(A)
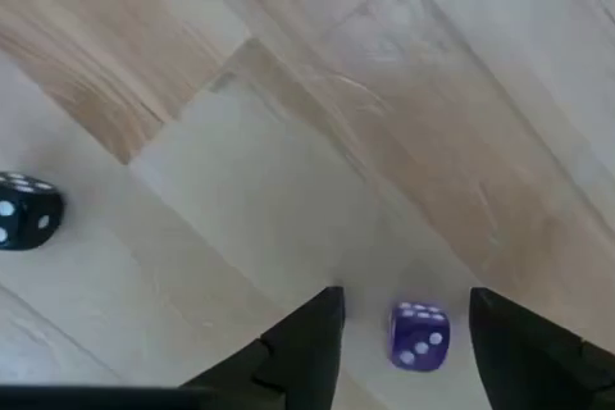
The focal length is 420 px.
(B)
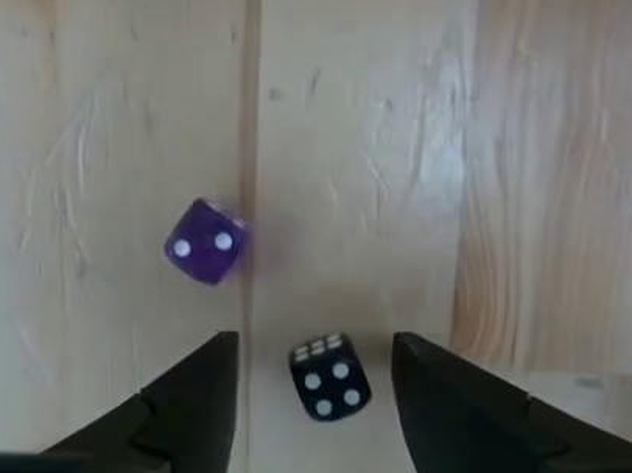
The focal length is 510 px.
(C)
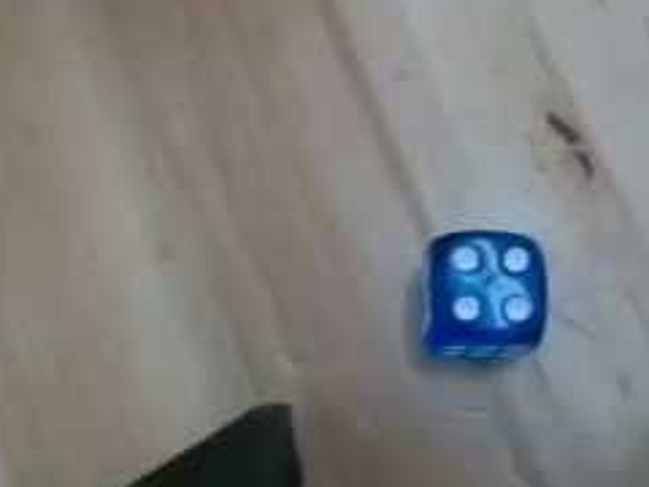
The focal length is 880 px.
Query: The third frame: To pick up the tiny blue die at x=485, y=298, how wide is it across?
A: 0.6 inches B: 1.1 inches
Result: A: 0.6 inches
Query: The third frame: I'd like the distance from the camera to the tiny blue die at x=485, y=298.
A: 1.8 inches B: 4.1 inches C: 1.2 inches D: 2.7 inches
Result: B: 4.1 inches
